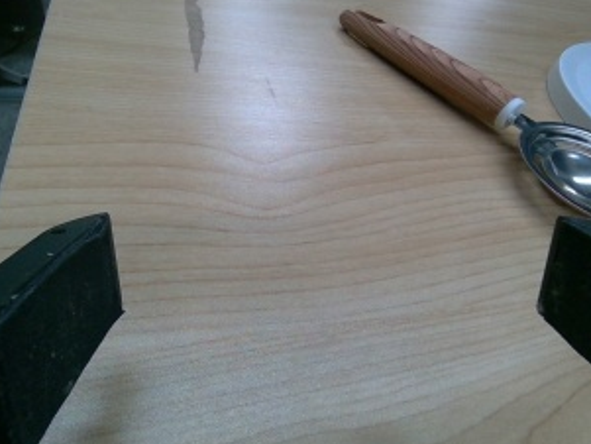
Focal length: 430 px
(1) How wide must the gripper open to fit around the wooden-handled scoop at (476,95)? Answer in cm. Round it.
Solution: About 2 cm.
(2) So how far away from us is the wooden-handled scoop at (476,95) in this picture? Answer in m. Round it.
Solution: About 0.21 m.
